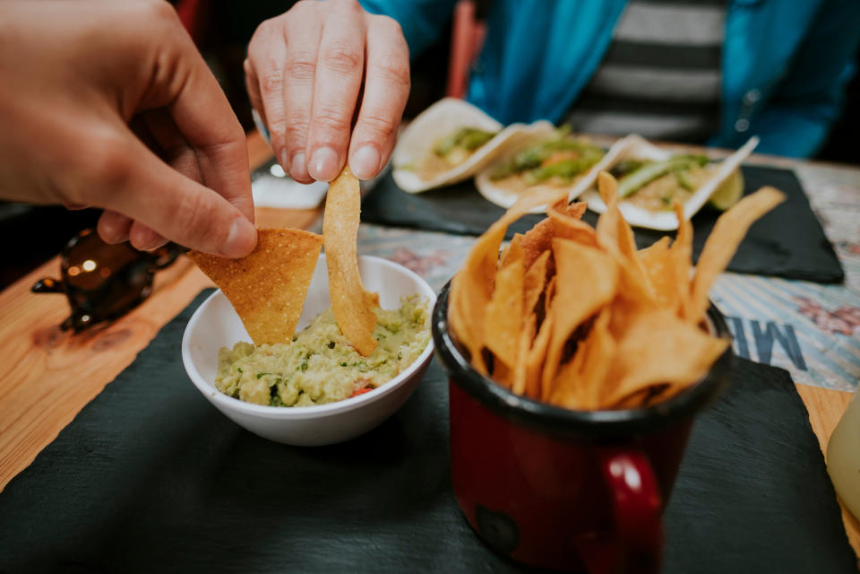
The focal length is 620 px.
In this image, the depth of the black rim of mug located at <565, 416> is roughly 17.6 cm.
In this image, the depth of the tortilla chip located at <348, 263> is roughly 28.6 cm.
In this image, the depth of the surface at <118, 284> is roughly 38.3 cm.
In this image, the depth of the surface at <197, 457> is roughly 27.4 cm.
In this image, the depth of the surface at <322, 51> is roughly 34.8 cm.
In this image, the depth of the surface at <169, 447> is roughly 28.1 cm.
